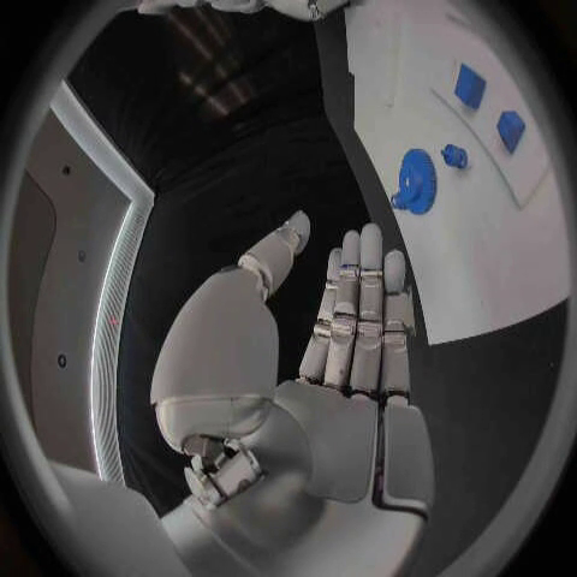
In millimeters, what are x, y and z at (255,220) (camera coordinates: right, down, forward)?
(-184, -279, 804)

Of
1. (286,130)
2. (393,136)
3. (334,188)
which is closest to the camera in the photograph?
(393,136)

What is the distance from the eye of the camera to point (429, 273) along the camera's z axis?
0.550 feet

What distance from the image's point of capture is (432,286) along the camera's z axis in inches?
6.56

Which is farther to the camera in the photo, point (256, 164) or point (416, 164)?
point (256, 164)

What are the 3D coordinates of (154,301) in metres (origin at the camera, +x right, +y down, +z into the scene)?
(-0.926, 0.065, 0.890)

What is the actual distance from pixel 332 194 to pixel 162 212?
1319 mm

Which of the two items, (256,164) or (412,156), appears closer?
(412,156)

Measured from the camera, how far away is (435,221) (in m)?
0.137

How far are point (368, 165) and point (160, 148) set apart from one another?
1.443 m

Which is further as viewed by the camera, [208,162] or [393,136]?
[208,162]

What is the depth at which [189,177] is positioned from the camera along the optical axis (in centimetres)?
106.2

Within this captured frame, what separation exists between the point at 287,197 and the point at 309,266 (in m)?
0.353

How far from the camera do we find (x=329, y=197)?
2.299ft

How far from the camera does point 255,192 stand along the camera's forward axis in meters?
0.846

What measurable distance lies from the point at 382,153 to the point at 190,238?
3.418ft

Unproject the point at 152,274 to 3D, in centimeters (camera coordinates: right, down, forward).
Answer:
(-101.6, -8.5, 95.0)

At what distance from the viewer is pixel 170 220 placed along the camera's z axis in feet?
3.320

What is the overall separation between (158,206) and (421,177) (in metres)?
1.733

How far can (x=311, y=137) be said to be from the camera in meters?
0.852

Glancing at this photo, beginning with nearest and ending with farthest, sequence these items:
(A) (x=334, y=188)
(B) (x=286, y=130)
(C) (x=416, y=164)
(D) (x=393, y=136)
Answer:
(C) (x=416, y=164) → (D) (x=393, y=136) → (A) (x=334, y=188) → (B) (x=286, y=130)

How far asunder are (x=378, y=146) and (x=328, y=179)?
58.4 centimetres

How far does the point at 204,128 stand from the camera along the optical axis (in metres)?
0.833
